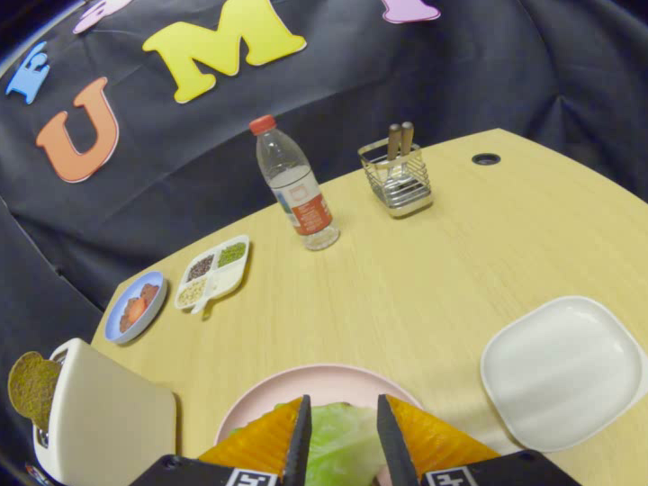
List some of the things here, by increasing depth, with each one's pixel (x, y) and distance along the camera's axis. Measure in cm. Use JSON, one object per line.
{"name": "clear plastic bottle", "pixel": [283, 164], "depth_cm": 33.6}
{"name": "metal wire basket", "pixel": [402, 184], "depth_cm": 40.4}
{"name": "white divided dish", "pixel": [216, 282], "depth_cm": 44.3}

